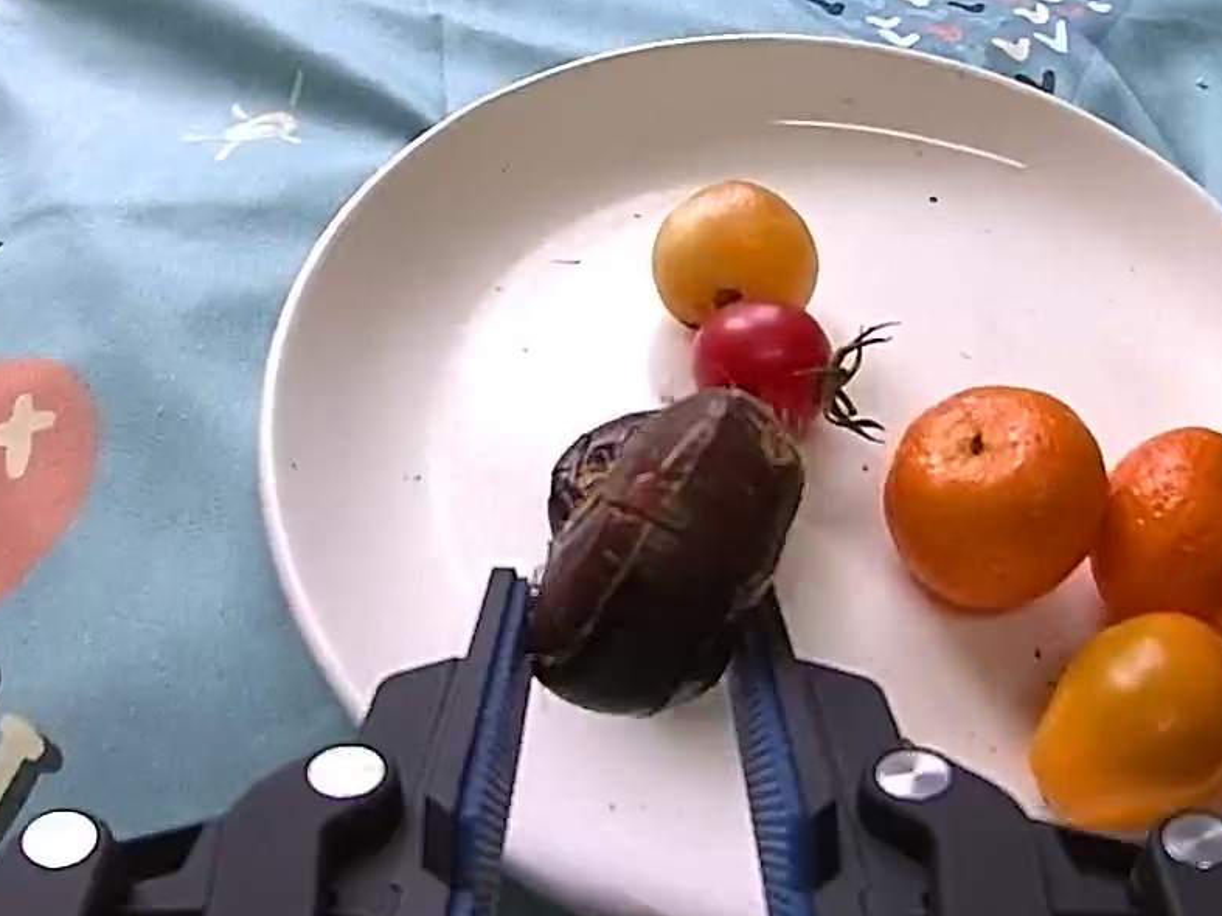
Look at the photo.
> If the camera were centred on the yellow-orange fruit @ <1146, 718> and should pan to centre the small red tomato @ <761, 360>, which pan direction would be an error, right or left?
Right
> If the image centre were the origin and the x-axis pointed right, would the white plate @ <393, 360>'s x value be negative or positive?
Negative
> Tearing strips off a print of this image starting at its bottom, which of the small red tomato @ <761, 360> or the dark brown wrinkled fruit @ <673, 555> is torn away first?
The dark brown wrinkled fruit
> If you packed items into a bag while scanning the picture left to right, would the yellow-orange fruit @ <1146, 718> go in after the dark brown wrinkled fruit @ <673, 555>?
Yes
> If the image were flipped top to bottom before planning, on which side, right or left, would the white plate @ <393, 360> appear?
Left
